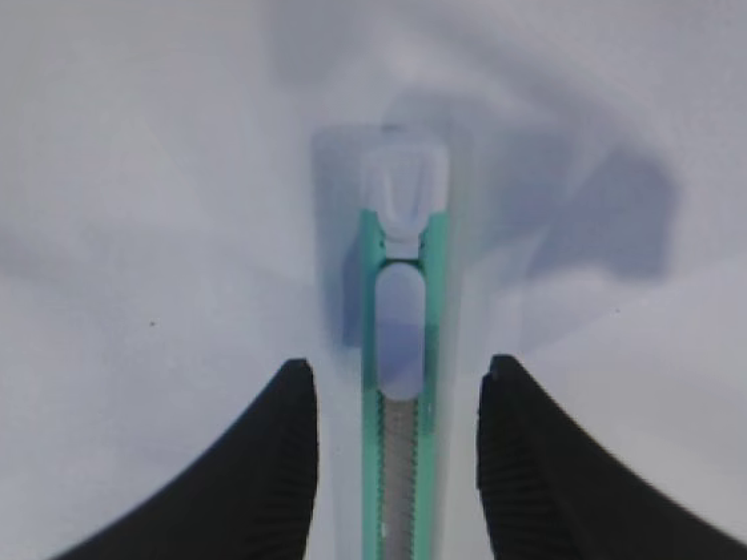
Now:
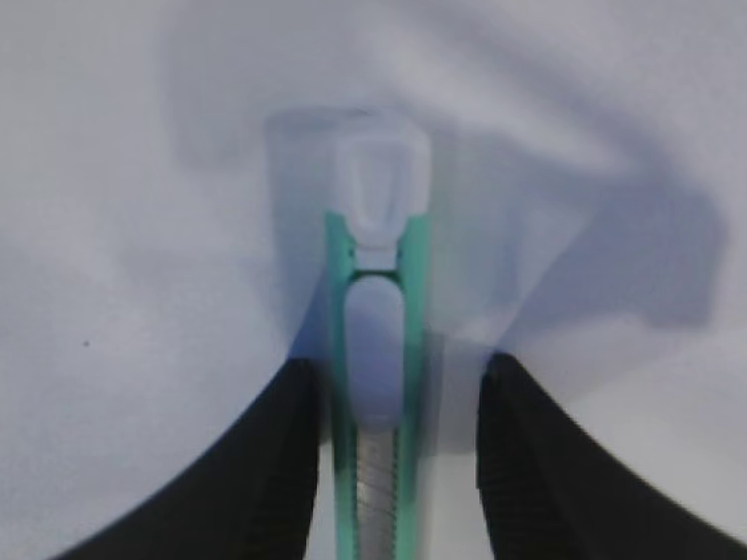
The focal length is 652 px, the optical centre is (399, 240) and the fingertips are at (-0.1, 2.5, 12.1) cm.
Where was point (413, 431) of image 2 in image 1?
[431, 397]
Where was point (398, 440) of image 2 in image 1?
[418, 408]
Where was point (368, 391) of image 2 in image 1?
[393, 362]
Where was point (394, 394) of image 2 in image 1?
[416, 365]
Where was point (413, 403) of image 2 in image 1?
[432, 377]
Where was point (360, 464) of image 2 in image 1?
[384, 432]
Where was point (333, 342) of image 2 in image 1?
[364, 320]
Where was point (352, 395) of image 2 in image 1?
[379, 367]
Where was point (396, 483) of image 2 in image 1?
[415, 451]
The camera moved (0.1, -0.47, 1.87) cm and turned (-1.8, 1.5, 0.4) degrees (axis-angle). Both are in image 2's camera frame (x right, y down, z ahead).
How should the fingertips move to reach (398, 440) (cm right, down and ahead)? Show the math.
Match in image 1: (418, 408)
Lens distortion: small
Corrected for the turn = (418, 408) rotated by (1.8, -1.5, -0.4) degrees = (402, 386)
Parallax in y = 386 − 440 = -54 px
Pixels from centre = 386 − 240 = 146 px
Depth = (focal length × move down − pixels from centre × move ahead) ÷ parallax = (652 × (-0.47) − 146 × 1.87) ÷ (-54) = (-306.44 − 273.02) ÷ (-54) = -579.46 ÷ (-54) = 10.7 cm
Right of the camera = (x − centre x) × depth ÷ focal length = (398 − 399) × 10.7 ÷ 652 = 0.0 cm
Down from the camera = (y − centre y) × depth ÷ focal length = (440 − 240) × 10.7 ÷ 652 = 3.3 cm
Offset = (right, down, depth) − fingertips = (0.0, 3.3, 10.7) − (-0.1, 2.5, 12.1) = (0.1, 0.8, -1.4) cm
Between the fingers? yes
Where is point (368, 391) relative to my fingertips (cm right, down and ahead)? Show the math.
Match in image 1: (393, 362)
Lens distortion: small
Corrected for the turn = (393, 362) rotated by (1.8, -1.5, -0.4) degrees = (377, 341)
Parallax in y = 341 − 391 = -50 px
Pixels from centre = 341 − 240 = 101 px
Depth = (focal length × move down − pixels from centre × move ahead) ÷ parallax = (652 × (-0.47) − 101 × 1.87) ÷ (-50) = (-306.44 − 188.87) ÷ (-50) = -495.31 ÷ (-50) = 9.9 cm
Right of the camera = (x − centre x) × depth ÷ focal length = (368 − 399) × 9.9 ÷ 652 = -0.5 cm
Down from the camera = (y − centre y) × depth ÷ focal length = (391 − 240) × 9.9 ÷ 652 = 2.3 cm
Offset = (right, down, depth) − fingertips = (-0.5, 2.3, 9.9) − (-0.1, 2.5, 12.1) = (-0.4, -0.2, -2.2) cm
Between the fingers? maybe
